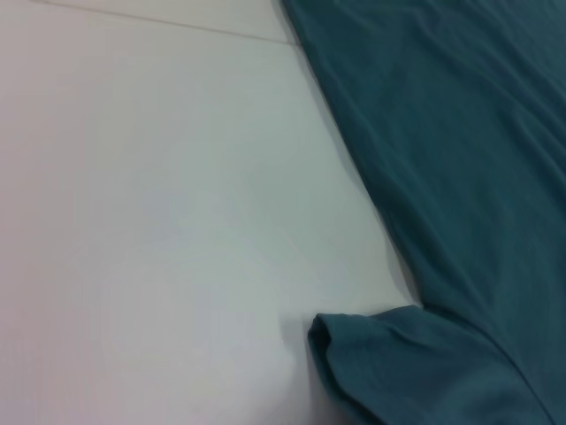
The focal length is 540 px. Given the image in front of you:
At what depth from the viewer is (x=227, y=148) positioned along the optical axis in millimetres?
319

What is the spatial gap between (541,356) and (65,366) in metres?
0.24

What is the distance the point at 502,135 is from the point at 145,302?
31.2 centimetres

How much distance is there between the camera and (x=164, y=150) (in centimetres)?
30.1

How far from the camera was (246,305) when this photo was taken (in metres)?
0.26

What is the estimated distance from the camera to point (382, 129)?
376 mm

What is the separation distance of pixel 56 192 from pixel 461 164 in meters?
0.27

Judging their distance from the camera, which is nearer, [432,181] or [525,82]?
[432,181]

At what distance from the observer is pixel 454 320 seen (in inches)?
11.31

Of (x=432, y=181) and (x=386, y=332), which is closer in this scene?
(x=386, y=332)

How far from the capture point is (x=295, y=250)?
0.941 feet

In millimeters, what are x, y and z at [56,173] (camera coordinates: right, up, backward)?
(-109, 21, -268)

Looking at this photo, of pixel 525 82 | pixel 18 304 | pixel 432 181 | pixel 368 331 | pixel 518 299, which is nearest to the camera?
pixel 18 304

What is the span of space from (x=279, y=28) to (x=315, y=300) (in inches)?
9.39

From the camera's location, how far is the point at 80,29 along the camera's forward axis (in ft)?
1.12

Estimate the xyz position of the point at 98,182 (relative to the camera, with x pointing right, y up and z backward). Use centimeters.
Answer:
(-9.0, 1.7, -27.3)

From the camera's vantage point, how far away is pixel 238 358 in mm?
237

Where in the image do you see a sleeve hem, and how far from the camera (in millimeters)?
(354,340), 260 millimeters
